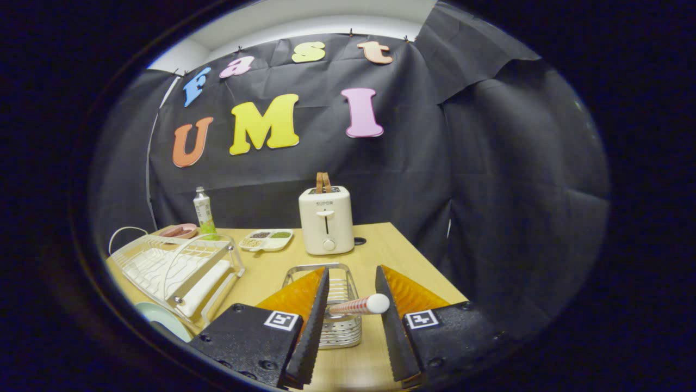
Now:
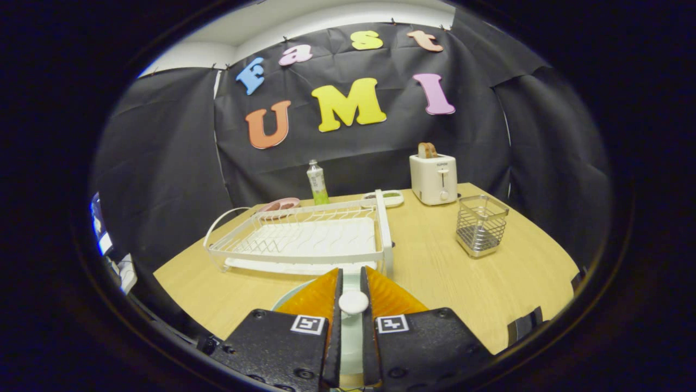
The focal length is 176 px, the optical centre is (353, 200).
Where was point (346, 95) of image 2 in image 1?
[262, 113]
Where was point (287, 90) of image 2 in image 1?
[215, 105]
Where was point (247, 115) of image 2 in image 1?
[176, 129]
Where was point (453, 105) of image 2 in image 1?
[381, 126]
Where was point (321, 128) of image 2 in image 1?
[231, 151]
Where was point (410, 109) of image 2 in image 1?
[328, 131]
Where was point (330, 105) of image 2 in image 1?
[244, 125]
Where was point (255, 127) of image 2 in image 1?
[179, 143]
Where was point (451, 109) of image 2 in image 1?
[378, 130]
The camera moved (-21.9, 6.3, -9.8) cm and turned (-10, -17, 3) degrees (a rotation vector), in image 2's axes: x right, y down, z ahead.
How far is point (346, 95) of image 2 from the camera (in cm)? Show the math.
In image 1: (262, 113)
Lens distortion: too large to triangulate
Depth ≈ 75.6 cm
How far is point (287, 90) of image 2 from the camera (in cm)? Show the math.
In image 1: (215, 105)
Lens distortion: too large to triangulate
Depth ≈ 76.4 cm
